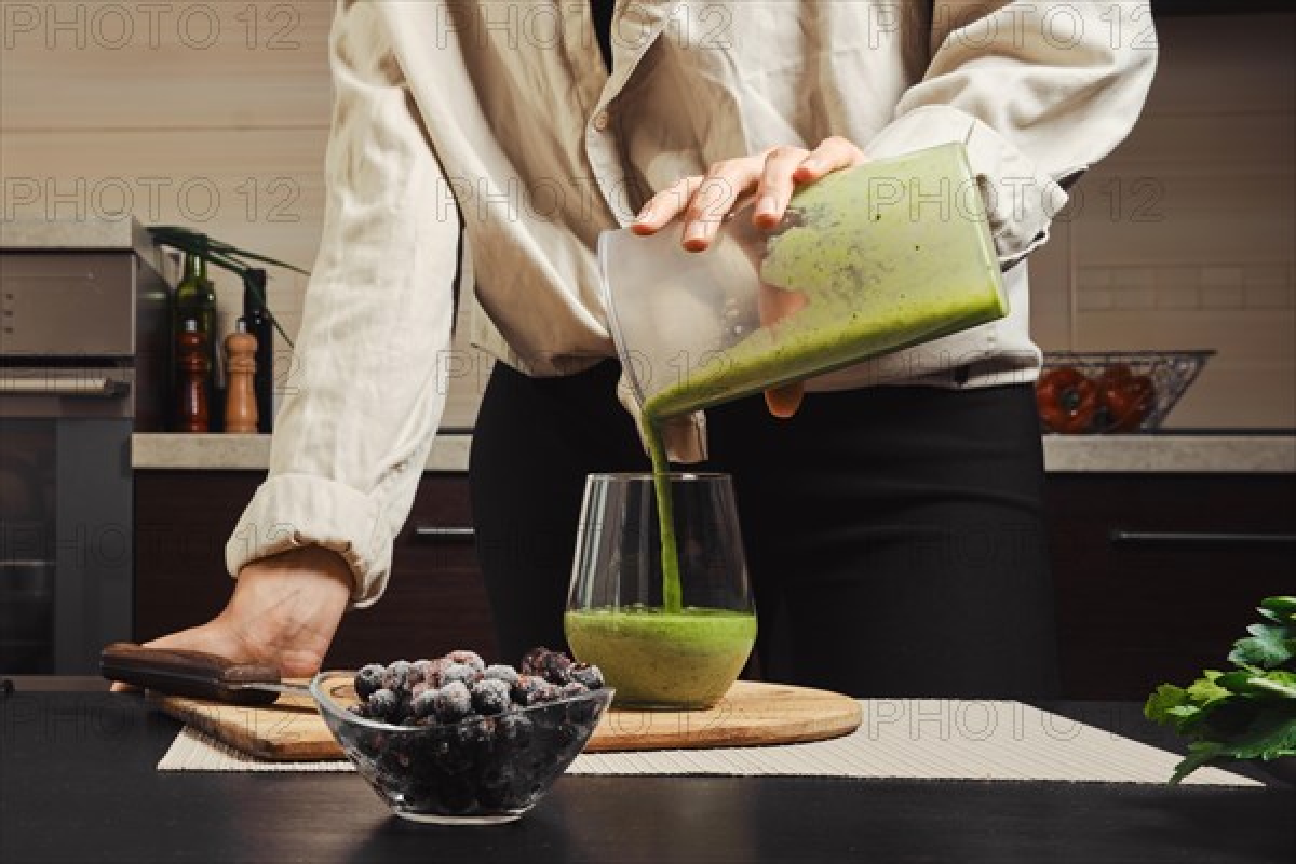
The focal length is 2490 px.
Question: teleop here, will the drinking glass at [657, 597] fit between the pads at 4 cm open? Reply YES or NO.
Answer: NO.

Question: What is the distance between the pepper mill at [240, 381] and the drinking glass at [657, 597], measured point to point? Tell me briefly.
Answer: My estimate is 154.5 cm.

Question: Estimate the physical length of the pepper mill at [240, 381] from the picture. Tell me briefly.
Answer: 12.2 cm, roughly.

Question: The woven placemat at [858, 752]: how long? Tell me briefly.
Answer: It's 47.9 cm long.

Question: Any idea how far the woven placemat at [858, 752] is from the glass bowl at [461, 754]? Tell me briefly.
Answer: Approximately 24.1 cm.

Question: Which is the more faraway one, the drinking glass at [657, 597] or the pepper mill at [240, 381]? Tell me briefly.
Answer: I think the pepper mill.

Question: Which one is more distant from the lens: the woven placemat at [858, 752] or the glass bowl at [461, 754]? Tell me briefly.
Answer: That's the woven placemat.

